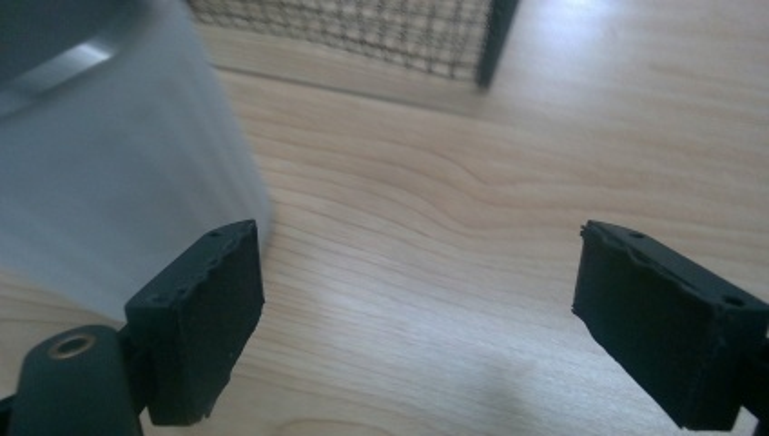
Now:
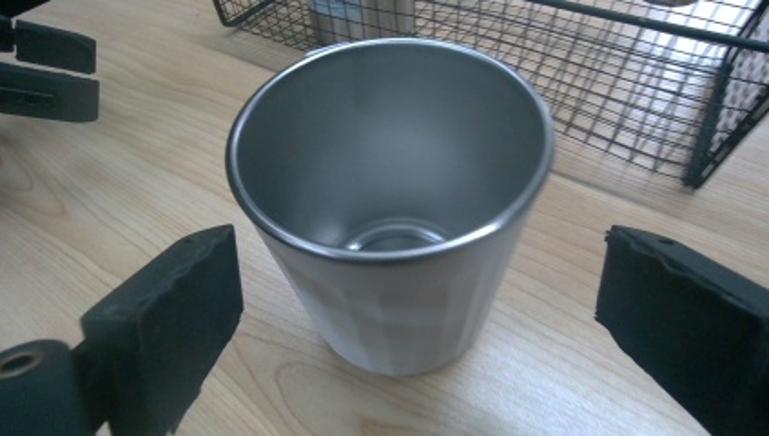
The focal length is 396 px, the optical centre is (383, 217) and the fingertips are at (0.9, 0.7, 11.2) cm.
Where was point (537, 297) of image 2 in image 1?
[330, 216]
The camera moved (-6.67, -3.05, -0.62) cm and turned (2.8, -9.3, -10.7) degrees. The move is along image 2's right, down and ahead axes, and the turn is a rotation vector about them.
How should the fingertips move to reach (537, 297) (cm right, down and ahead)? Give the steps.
Same point in image 1: (330, 216)
Lens distortion: small
Corrected for the turn = (330, 216) rotated by (-2.8, 9.3, 10.7) degrees = (394, 231)
Disparity in x = 394 − 537 = -143 px
Pixels from centre = 394 − 383 = 11 px
Depth = (focal length × move right − pixels from centre × move ahead) ÷ disparity = (396 × (-6.67) − 11 × (-0.62)) ÷ (-143) = (-2641.32 − (-6.82)) ÷ (-143) = -2634.5 ÷ (-143) = 18.4 cm
Right of the camera = (x − centre x) × depth ÷ focal length = (537 − 383) × 18.4 ÷ 396 = 7.2 cm
Down from the camera = (y − centre y) × depth ÷ focal length = (297 − 217) × 18.4 ÷ 396 = 3.7 cm
From the fingertips = (right, down, depth) − fingertips = (7.2, 3.7, 18.4) − (0.9, 0.7, 11.2) = (6.3, 3.0, 7.2) cm
Between the fingers? no
